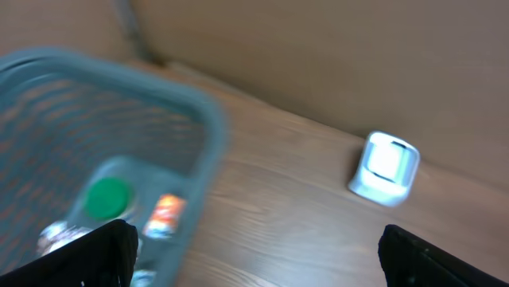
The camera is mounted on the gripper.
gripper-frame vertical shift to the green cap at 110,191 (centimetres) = 17.9 down
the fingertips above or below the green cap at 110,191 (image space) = below
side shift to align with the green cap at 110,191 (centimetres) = 23.5 left
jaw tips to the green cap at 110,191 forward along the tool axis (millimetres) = 267
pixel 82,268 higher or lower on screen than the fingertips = lower
